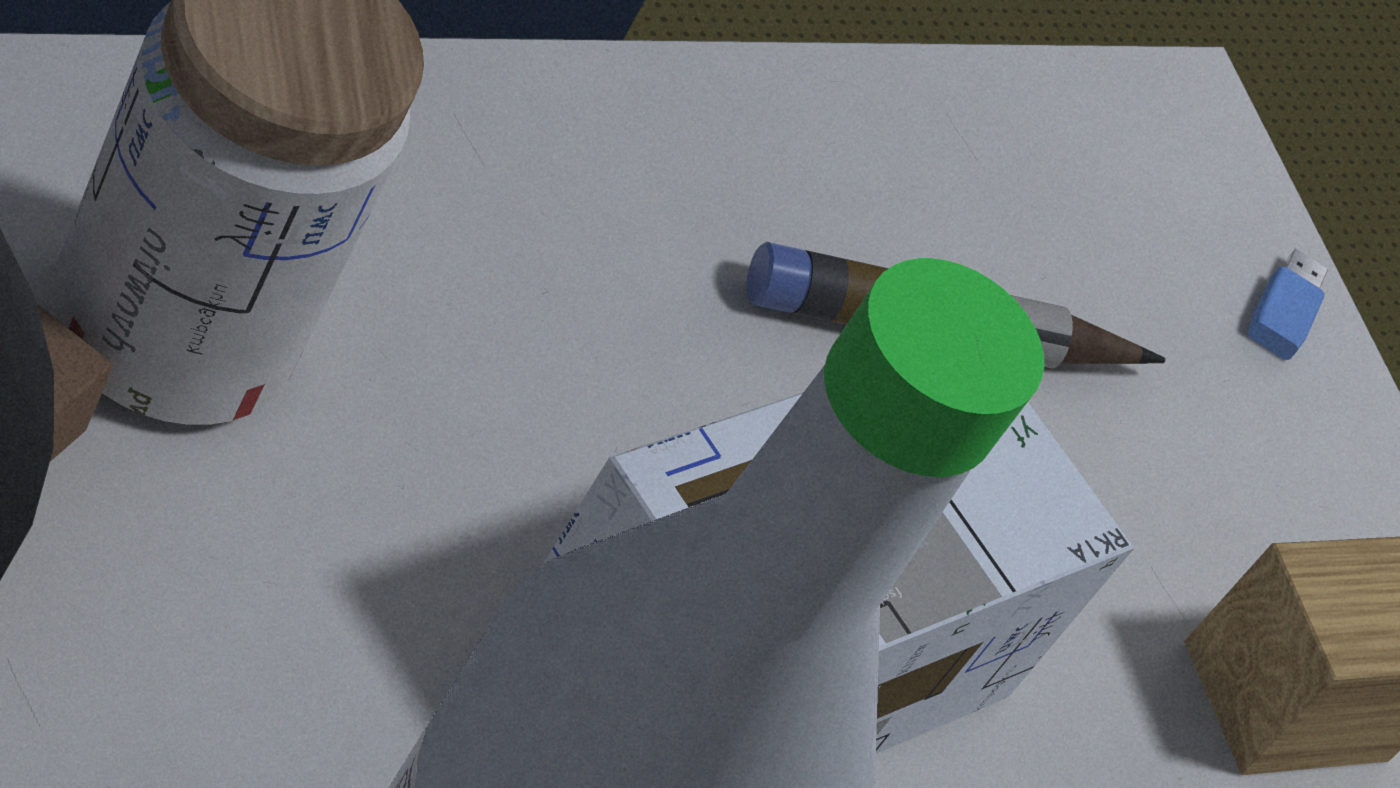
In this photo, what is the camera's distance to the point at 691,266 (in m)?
0.943

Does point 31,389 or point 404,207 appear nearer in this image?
point 31,389

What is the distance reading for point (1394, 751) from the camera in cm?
92.6

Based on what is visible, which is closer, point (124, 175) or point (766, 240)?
point (124, 175)

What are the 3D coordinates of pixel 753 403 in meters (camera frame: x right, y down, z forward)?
(0.014, 0.003, 0.921)

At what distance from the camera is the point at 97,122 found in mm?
892

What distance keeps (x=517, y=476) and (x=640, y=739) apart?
305 millimetres

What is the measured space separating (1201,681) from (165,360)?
29.7 cm

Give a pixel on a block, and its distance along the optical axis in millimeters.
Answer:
(1307, 656), 882 millimeters

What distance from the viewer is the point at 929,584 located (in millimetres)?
807

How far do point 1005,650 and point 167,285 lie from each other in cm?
22.7

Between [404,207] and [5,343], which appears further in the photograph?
[404,207]

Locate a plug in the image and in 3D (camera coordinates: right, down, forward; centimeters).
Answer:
(1289, 305), at (17.6, -2.6, 101.7)

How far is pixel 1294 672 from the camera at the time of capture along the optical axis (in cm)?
88.7

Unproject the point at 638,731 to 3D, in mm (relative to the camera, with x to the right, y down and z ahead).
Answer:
(-10, 57, 574)

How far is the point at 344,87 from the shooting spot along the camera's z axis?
2.521 feet

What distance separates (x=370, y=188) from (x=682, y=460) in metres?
0.097

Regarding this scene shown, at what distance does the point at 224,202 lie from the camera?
774 millimetres

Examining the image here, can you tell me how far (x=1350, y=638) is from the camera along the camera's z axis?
88.3 centimetres
